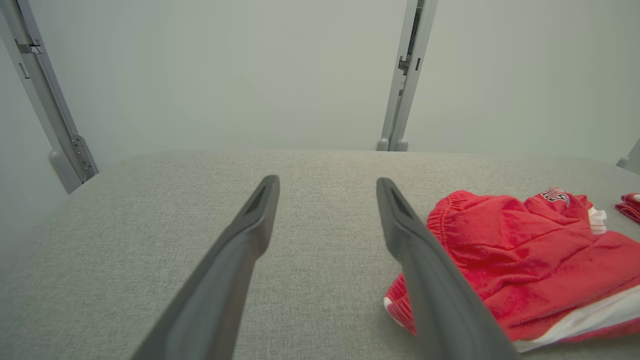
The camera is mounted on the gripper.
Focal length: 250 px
At what distance from the camera does the shorts at pixel 530,254 appear?
~18.0 centimetres.

If you measured from the camera, would the surface at 232,153 or the surface at 207,182 be closer?
The surface at 207,182.

Depth of the surface at 113,28 from the viewer?
~60.5 centimetres.

